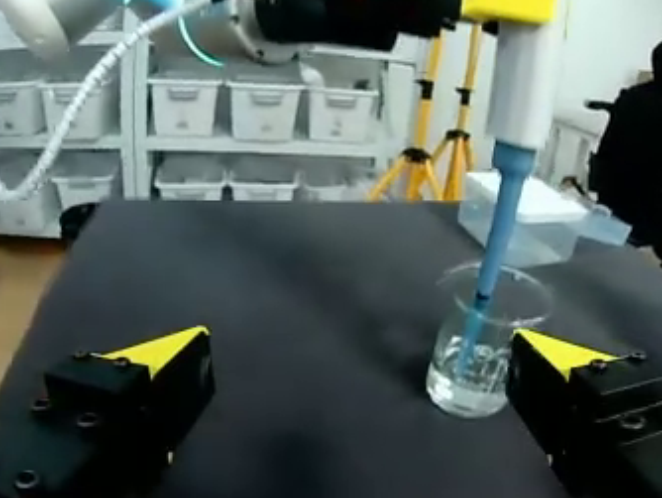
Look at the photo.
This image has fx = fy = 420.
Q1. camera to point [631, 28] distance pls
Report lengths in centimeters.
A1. 221.1 centimeters.

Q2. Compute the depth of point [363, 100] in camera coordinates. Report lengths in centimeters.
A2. 158.6 centimeters.

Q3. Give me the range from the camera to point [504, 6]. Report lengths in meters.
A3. 0.140 meters.

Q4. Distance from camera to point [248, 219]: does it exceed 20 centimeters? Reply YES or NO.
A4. YES.

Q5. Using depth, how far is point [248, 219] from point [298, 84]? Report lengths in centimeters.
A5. 122.7 centimeters.

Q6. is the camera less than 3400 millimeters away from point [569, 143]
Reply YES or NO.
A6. YES.

